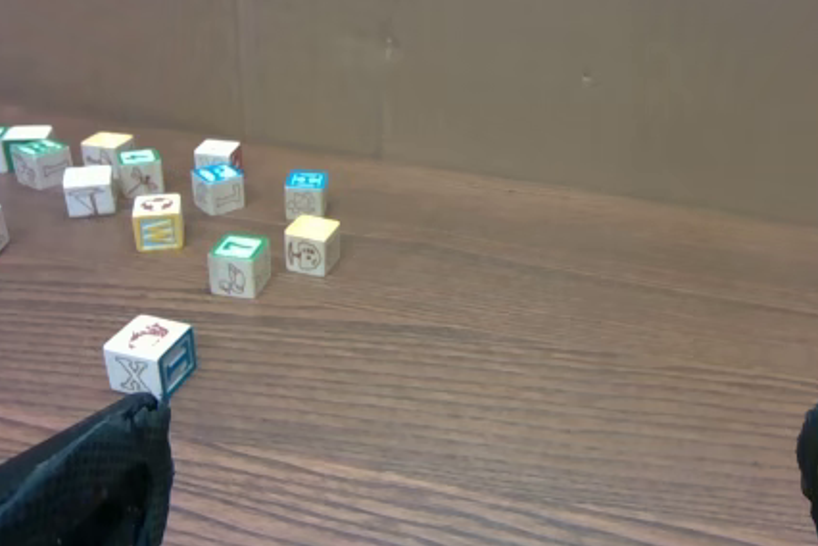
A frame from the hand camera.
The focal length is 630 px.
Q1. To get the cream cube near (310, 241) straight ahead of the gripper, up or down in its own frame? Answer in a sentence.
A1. To aim directly at the cream cube near (310, 241), the end effector must shift, in its own frame, down.

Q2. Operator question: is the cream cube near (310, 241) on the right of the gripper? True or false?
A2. False

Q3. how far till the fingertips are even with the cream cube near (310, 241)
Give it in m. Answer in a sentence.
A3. Moving straight along its axis, the tool tip reaches the level of the cream cube near (310, 241) after 0.311 m.

